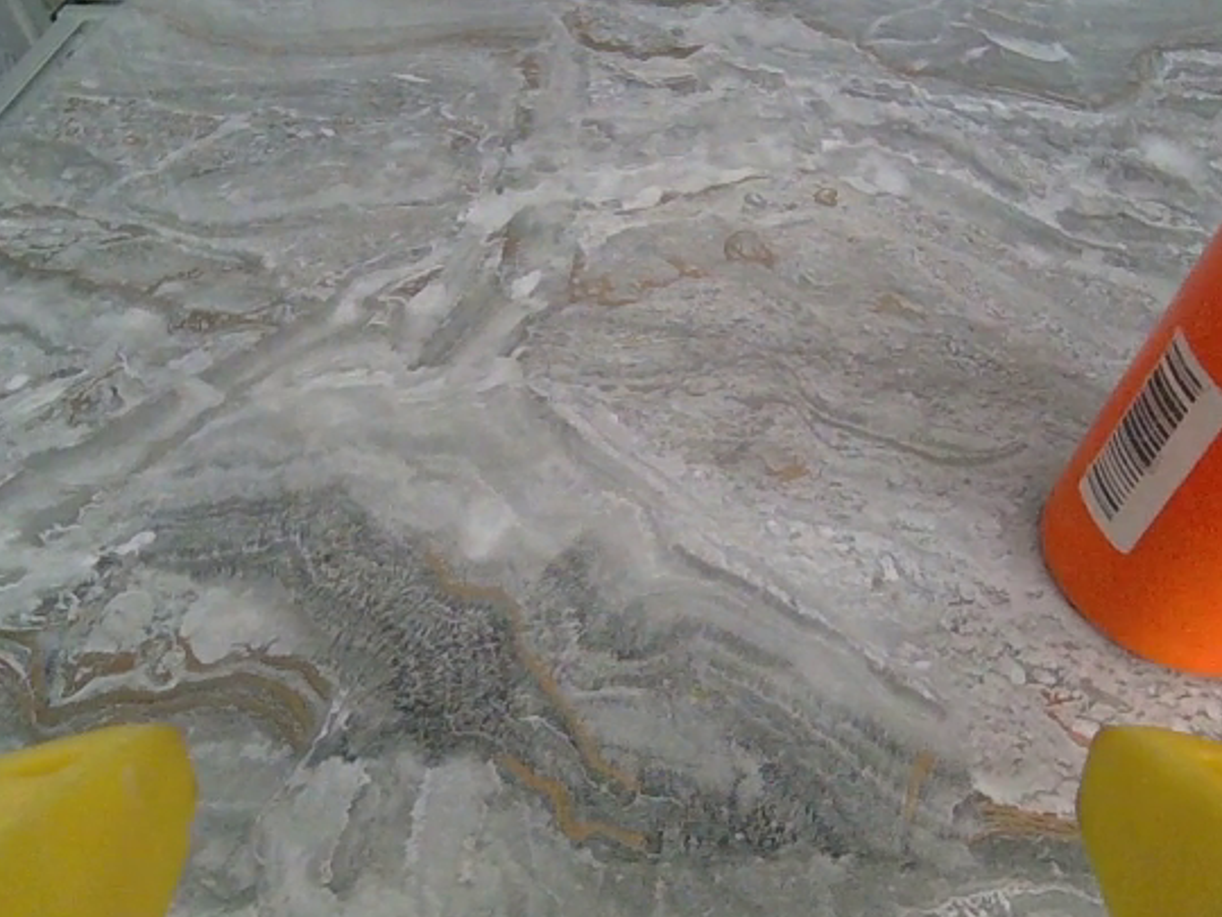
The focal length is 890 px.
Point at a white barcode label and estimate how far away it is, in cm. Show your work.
Pixel: (1177, 417)
Opposite edges: (1120, 422), (1191, 467)
Span in pixels = sqrt((1191 - 1120)**2 + (467 - 422)**2) = 84 px
True span ~ 1.4 cm
Distance = focal length * true span / span in pixels = 890 * 1.4 / 84 = 14.8 cm
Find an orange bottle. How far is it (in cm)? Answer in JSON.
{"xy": [1191, 508], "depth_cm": 14.0}
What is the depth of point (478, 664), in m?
0.17
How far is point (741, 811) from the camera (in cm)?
15.1
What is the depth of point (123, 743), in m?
0.08
